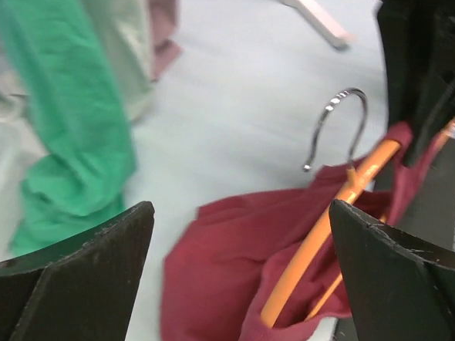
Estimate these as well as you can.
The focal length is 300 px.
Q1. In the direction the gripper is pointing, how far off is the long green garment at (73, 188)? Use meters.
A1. 0.130

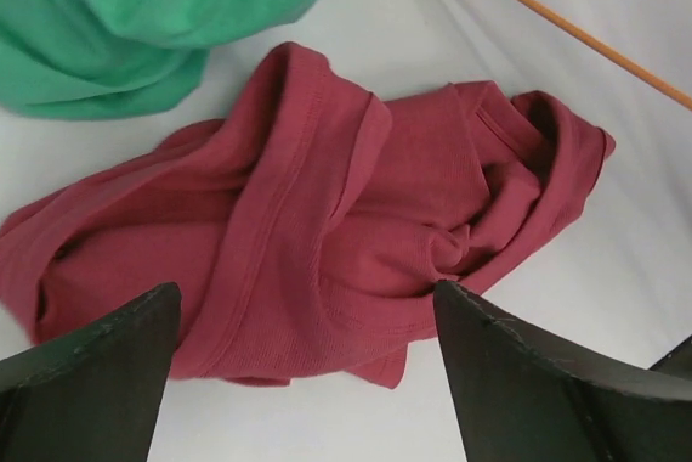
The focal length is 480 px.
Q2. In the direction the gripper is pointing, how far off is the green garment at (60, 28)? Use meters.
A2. 0.127

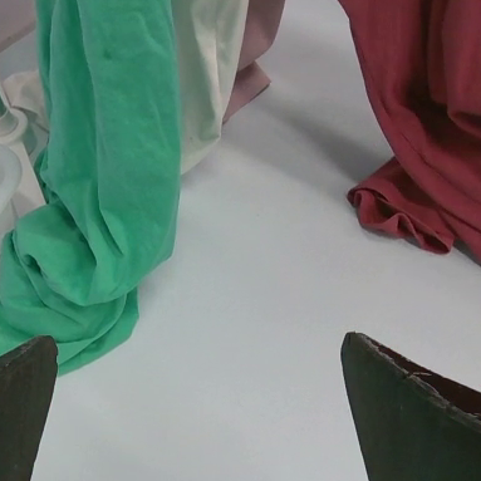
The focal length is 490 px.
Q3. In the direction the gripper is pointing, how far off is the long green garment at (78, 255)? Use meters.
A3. 0.186

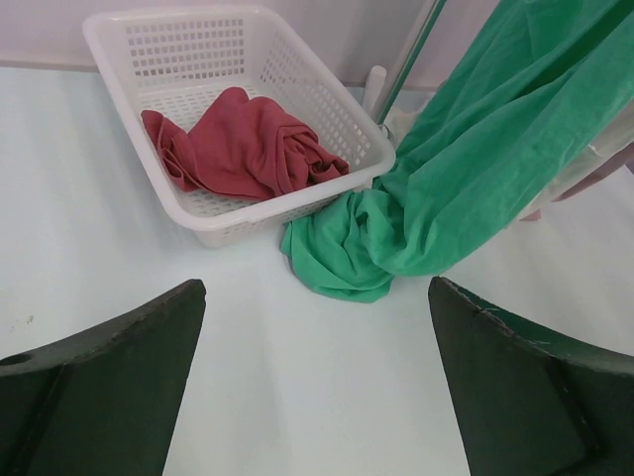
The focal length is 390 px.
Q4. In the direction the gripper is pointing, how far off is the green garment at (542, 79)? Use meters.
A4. 0.231

